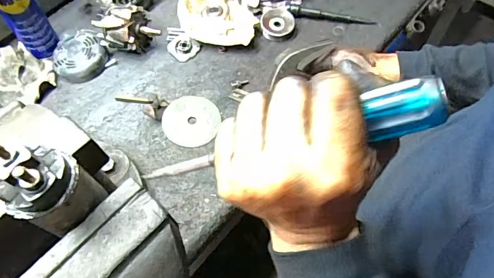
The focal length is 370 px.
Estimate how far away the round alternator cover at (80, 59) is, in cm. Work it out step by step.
Endpoints: (52, 56), (108, 56)
Physical span ≈ 10.9 cm
Span in pixels = 108 - 52 = 56 px
Depth = focal length * physical span / span in pixels = 370 * 10.9 / 56 = 72.0 cm
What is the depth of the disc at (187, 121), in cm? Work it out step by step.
Endpoints: (161, 120), (221, 120)
Physical span ≈ 10.9 cm
Span in pixels = 221 - 161 = 60 px
Depth = focal length * physical span / span in pixels = 370 * 10.9 / 60 = 67.2 cm
